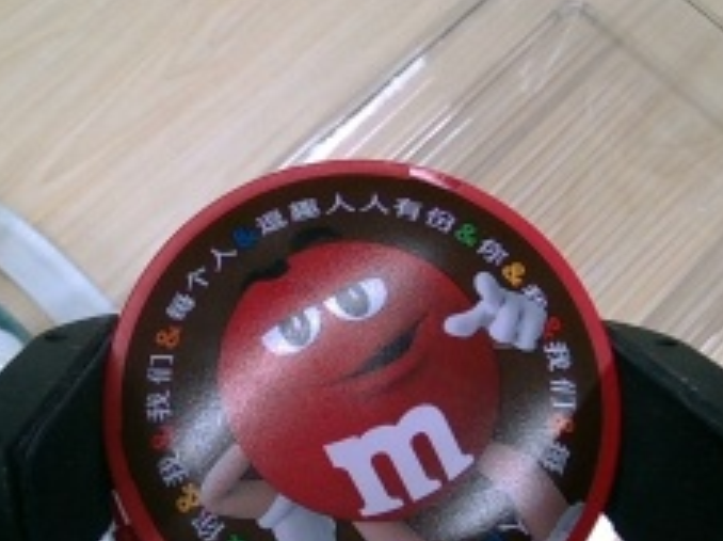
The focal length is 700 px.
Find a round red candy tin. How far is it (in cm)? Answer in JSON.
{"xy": [359, 408], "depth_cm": 8.5}
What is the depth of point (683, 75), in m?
0.32
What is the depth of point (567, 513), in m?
0.09
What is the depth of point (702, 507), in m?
0.08
